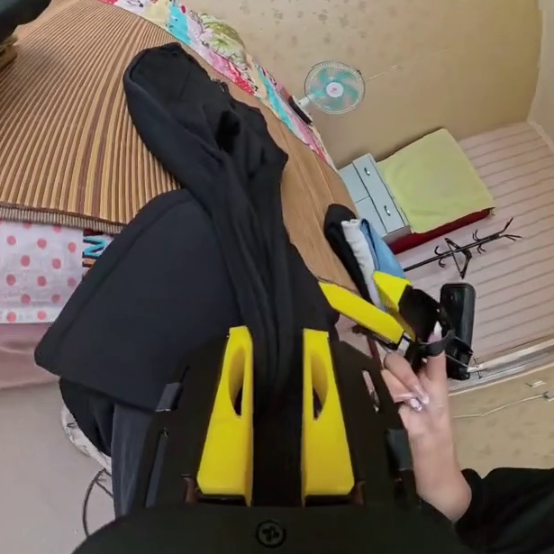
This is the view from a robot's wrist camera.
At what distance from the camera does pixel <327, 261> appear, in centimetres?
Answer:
68.0
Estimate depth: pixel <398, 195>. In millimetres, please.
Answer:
2256
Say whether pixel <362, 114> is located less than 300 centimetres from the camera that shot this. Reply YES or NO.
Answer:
YES
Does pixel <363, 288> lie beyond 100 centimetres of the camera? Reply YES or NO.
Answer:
NO
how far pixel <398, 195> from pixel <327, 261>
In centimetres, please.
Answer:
202.7
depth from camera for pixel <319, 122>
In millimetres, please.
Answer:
1913
